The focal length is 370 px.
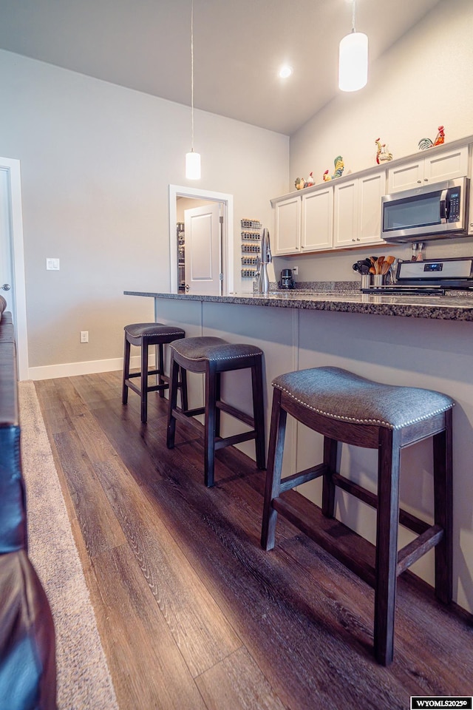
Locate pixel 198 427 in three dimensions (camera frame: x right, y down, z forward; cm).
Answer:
(-19, 36, 182)

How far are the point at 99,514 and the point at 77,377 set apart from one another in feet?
8.63

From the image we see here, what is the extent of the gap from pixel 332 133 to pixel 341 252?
1435 millimetres

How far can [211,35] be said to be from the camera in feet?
10.9

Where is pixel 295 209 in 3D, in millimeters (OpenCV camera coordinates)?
(779, -1901, 4801)

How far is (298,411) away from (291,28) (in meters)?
3.85

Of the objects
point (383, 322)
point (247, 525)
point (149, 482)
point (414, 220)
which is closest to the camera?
point (383, 322)

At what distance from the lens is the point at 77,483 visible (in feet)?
5.78

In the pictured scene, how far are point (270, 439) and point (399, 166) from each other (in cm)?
349

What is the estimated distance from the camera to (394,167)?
11.9 ft

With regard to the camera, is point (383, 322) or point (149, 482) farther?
point (149, 482)

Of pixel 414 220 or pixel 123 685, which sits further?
pixel 414 220

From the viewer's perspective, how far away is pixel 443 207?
10.3ft

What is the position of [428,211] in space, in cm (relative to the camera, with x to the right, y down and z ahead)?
(173, -130, 331)

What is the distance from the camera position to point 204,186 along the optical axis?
4566 mm

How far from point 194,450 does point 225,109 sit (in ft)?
13.9

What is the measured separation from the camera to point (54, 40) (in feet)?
10.6

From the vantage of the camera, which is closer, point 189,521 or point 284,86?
point 189,521

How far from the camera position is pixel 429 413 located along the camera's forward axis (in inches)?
36.3

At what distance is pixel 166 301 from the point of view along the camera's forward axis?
293 cm

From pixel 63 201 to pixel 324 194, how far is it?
2.90 m

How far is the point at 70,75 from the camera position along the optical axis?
364 centimetres

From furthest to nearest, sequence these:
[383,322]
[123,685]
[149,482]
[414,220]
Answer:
[414,220]
[149,482]
[383,322]
[123,685]
